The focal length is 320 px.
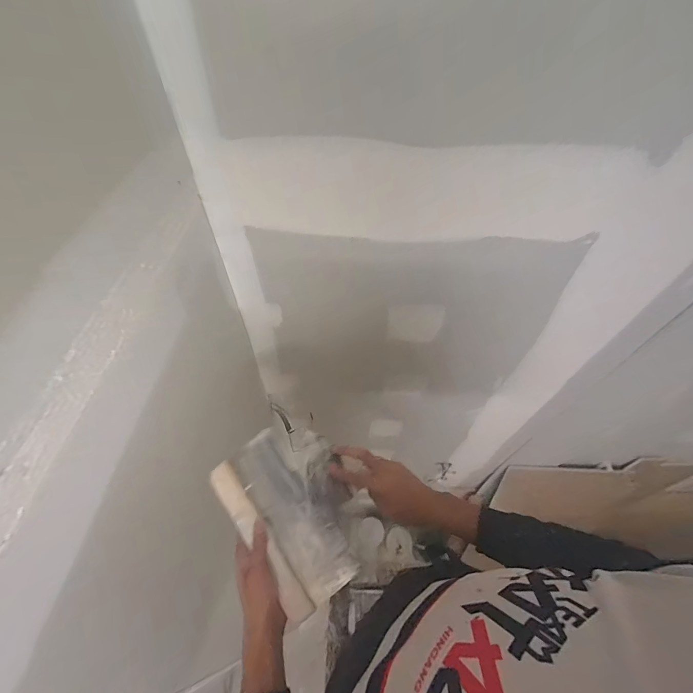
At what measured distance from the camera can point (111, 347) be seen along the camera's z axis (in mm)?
360

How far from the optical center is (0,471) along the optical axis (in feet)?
0.82

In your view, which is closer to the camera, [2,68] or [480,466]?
[2,68]

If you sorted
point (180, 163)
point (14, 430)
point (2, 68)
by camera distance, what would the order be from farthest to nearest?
point (180, 163), point (2, 68), point (14, 430)

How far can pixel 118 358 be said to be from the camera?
0.37m

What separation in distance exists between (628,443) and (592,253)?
3.163 feet

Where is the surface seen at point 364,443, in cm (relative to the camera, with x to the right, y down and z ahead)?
(6.7, 35.7, 118.2)

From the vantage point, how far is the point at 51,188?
40.2 cm

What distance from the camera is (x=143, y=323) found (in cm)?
41.7

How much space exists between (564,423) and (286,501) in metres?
1.38

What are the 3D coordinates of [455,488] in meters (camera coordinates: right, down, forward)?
(0.530, 0.692, 1.566)

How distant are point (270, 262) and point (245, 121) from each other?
256 millimetres

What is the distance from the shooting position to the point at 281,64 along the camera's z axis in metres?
0.46

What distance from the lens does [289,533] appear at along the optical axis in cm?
48.5

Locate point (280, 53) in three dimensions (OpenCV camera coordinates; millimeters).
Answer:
(-93, -409, 449)

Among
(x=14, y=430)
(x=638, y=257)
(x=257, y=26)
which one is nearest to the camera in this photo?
(x=14, y=430)

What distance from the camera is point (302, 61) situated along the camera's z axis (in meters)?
0.46

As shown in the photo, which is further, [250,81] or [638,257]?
[638,257]

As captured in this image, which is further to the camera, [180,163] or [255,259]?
[255,259]

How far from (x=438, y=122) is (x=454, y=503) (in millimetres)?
592

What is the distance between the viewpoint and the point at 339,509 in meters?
0.50

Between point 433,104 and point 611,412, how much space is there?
54.06 inches

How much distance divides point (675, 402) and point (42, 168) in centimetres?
175.0
